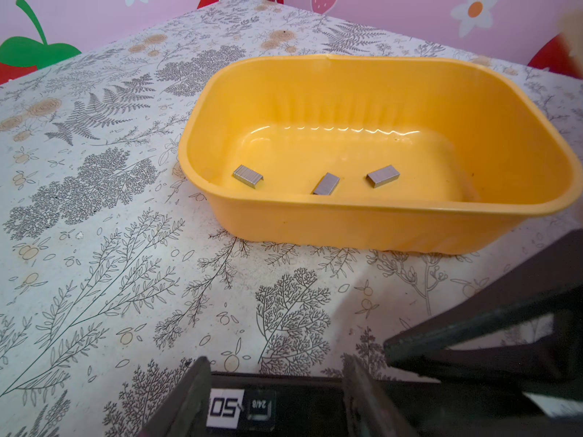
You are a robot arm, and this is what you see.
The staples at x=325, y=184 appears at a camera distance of 21.9 centimeters.
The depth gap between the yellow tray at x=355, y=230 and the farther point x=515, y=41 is 24.7 centimeters.
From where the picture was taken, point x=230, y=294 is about 17.1 centimeters away.
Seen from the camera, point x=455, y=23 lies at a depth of 43.6 centimeters.
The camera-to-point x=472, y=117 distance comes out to 23.0 centimeters.
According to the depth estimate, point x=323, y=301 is 16.9 centimeters from the camera.
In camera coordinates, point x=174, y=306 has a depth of 16.5 centimeters.
